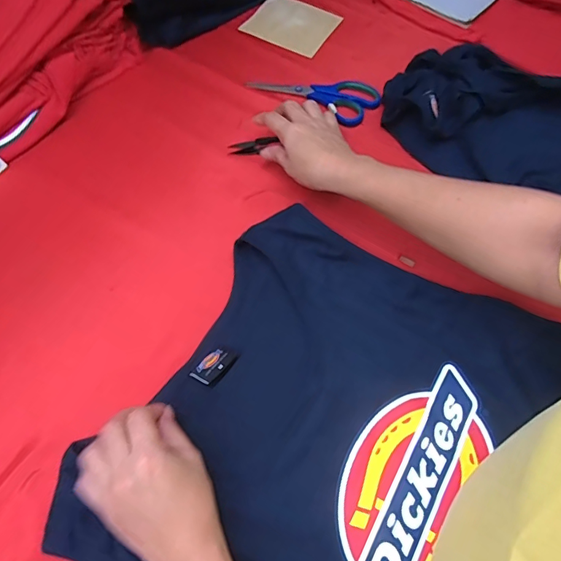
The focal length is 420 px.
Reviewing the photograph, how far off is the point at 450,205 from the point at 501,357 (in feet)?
0.519

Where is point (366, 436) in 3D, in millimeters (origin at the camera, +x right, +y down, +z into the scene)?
(82, 146, 387)

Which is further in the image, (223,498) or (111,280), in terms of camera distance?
(111,280)

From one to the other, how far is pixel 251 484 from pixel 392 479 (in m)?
0.126

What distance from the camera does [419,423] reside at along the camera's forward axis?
1.278 feet

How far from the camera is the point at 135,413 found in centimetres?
33.4

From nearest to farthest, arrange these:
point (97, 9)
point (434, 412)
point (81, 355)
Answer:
point (434, 412), point (81, 355), point (97, 9)

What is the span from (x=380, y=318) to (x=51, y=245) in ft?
1.281

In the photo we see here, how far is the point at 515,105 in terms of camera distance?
1.708ft

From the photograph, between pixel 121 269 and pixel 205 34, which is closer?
pixel 121 269

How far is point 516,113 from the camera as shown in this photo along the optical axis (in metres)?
0.517

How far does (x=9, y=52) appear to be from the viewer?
0.511 metres

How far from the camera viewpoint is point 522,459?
261mm

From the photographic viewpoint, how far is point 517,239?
1.110 ft

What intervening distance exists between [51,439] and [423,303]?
1.263ft

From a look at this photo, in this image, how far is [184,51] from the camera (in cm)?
63.3

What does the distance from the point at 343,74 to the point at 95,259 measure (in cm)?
42.6

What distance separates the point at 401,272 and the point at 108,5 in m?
0.503

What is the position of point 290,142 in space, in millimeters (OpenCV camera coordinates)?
(11, -150, 463)

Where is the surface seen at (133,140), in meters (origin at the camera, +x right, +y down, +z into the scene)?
(-0.188, -0.180, 0.558)

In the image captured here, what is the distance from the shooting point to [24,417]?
16.22 inches

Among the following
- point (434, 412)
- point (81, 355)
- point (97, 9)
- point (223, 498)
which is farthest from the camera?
point (97, 9)

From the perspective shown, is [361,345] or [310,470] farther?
[361,345]
